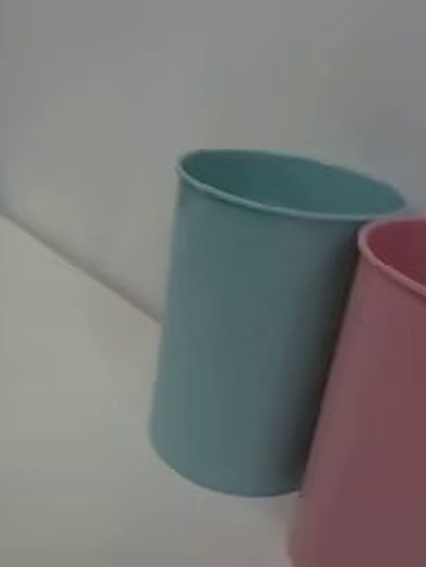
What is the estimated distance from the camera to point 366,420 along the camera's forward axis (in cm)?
39.6

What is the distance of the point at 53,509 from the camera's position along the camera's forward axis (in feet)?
1.554

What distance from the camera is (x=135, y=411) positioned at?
0.604 meters

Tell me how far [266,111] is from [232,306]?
22.2 centimetres

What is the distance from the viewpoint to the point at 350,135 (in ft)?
1.879

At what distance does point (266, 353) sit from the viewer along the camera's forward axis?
0.485 meters

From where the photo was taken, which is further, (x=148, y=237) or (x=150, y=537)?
(x=148, y=237)

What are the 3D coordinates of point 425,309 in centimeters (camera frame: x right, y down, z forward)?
(10.1, 1.4, 34.9)

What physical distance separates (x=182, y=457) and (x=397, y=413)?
8.18 inches

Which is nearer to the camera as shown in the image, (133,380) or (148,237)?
(133,380)

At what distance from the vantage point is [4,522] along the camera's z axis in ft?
1.489

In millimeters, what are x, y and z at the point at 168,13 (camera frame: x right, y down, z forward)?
(-43, -248, 702)

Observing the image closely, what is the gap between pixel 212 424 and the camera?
51.7cm

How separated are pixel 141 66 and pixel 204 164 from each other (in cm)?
23.4

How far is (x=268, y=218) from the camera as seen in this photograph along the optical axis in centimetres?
44.5

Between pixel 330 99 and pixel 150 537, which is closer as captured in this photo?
pixel 150 537

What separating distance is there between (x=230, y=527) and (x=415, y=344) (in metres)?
0.209

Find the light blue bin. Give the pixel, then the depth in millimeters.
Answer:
[257,329], 480 millimeters
